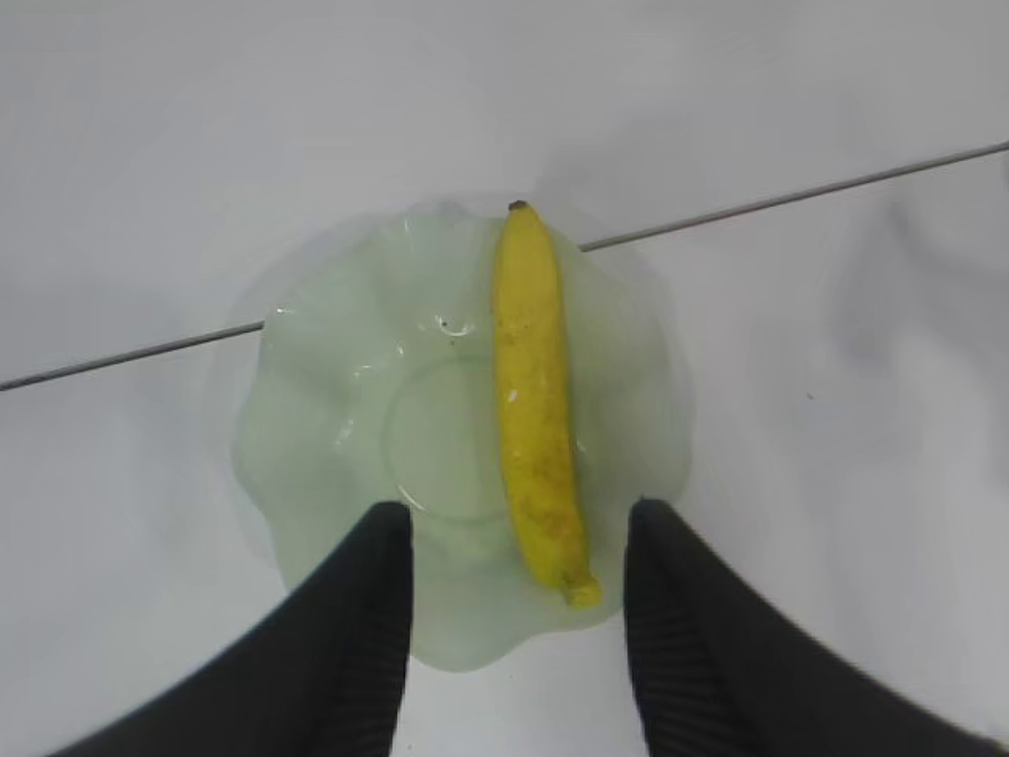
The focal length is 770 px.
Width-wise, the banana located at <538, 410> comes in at 38 mm.
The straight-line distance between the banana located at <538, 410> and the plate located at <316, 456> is 115 mm.
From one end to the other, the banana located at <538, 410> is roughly 191 mm.
